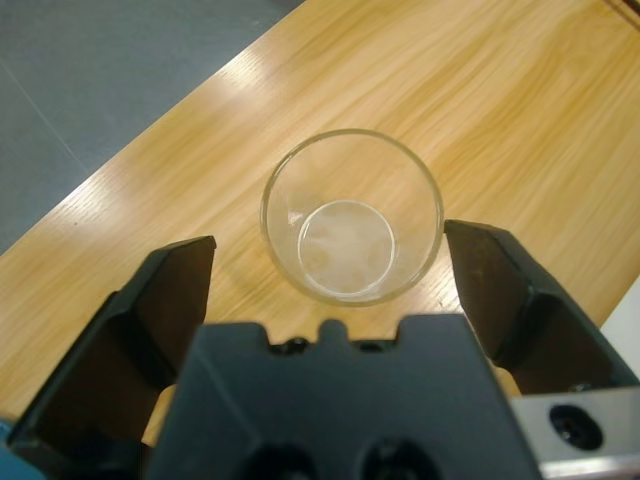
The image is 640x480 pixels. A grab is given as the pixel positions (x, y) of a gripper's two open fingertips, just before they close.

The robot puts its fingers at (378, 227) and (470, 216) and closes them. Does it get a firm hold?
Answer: Yes

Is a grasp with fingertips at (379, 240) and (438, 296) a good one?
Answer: Yes

